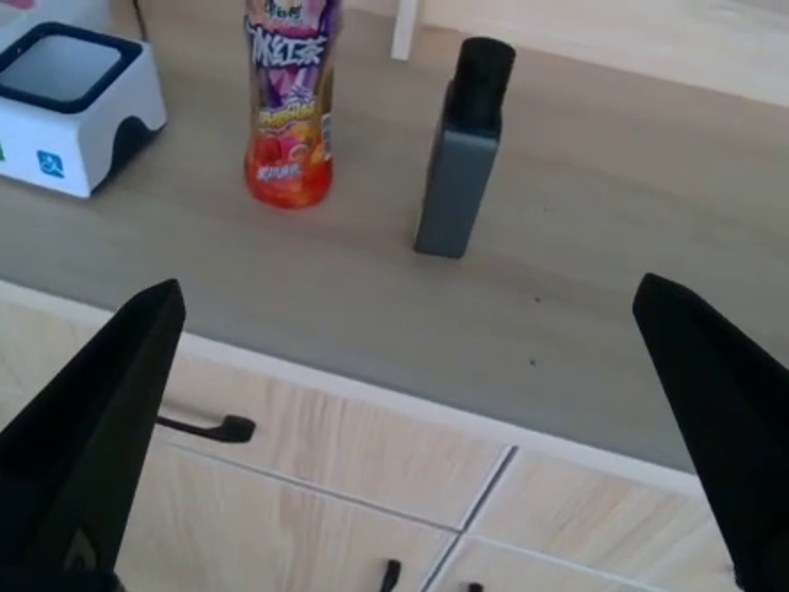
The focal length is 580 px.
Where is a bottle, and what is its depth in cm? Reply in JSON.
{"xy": [292, 27], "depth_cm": 31.9}
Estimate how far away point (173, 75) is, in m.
0.52
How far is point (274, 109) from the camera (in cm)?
36.3
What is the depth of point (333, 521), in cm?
45.8
